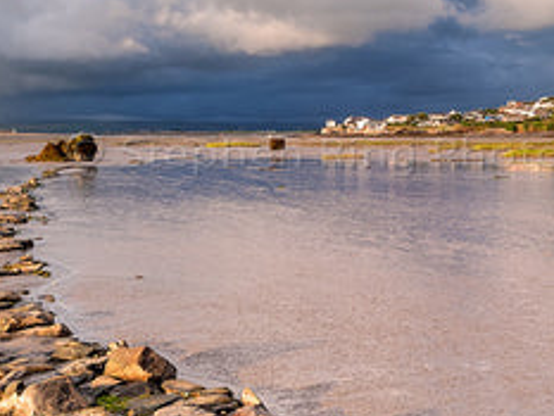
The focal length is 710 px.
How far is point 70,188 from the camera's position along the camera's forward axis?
41567mm

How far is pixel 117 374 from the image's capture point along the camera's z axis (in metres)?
9.58

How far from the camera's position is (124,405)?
8.74 metres

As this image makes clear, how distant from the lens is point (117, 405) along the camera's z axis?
346 inches

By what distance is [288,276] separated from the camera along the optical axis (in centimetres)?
1633

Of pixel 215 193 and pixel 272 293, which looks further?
pixel 215 193

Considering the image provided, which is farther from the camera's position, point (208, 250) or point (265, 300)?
point (208, 250)

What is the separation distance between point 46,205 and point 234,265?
17199 mm

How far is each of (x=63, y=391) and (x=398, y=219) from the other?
1905 cm

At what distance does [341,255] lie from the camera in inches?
745

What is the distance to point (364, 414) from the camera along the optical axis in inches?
323

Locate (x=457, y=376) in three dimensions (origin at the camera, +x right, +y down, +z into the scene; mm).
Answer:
(2414, 2270, 9211)

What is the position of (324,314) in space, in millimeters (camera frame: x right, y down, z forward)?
(898, 1920, 12816)

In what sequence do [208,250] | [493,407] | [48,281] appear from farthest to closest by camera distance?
[208,250] → [48,281] → [493,407]

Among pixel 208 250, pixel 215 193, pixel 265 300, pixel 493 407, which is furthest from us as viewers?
pixel 215 193

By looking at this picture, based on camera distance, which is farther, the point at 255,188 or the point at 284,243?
the point at 255,188

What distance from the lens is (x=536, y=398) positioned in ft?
27.1

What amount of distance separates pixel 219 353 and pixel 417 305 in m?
4.07

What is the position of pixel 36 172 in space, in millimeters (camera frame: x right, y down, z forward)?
(-16023, -2476, 54323)

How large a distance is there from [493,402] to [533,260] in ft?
32.4

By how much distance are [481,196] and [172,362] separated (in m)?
26.6

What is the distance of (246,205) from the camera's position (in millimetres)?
32140

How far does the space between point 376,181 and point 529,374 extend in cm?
3660
